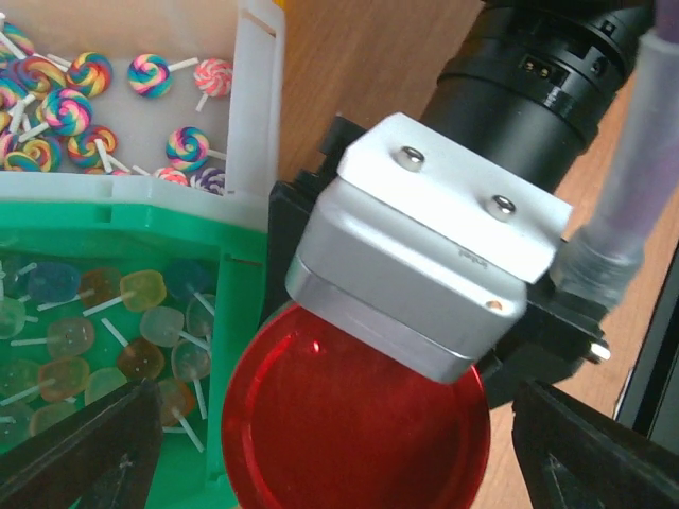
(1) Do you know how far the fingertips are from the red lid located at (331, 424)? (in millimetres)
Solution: 5 millimetres.
